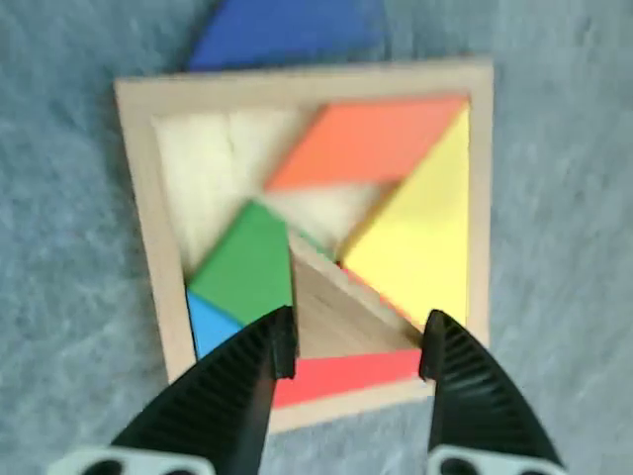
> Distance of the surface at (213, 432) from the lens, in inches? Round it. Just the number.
3
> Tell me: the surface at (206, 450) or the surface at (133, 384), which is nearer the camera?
surface at (206, 450)
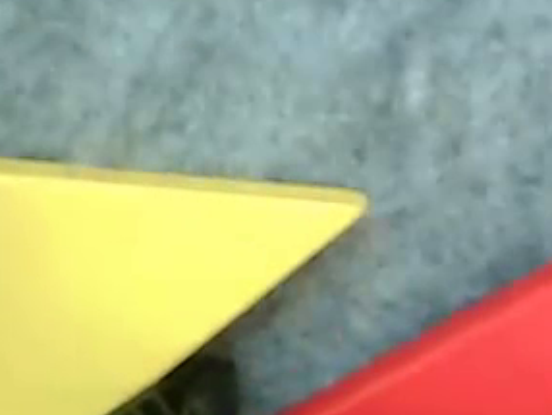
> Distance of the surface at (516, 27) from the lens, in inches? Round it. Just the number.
4
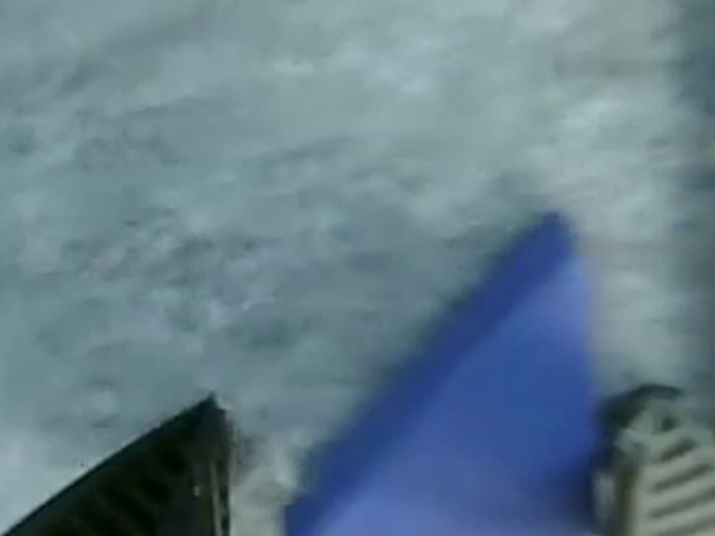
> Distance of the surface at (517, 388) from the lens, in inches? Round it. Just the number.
4
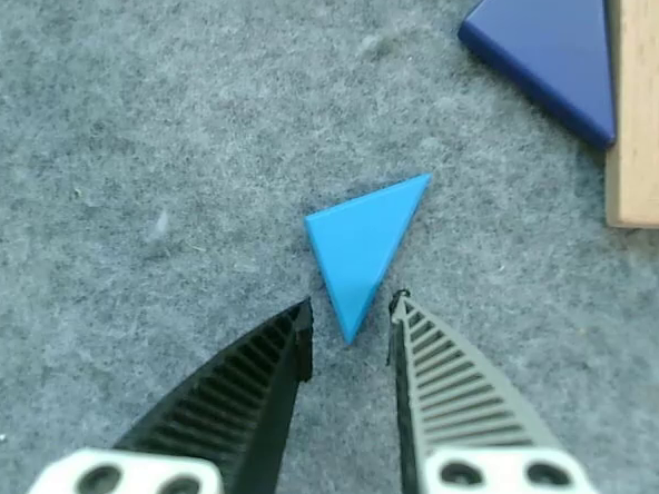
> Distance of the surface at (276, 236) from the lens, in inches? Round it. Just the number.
5
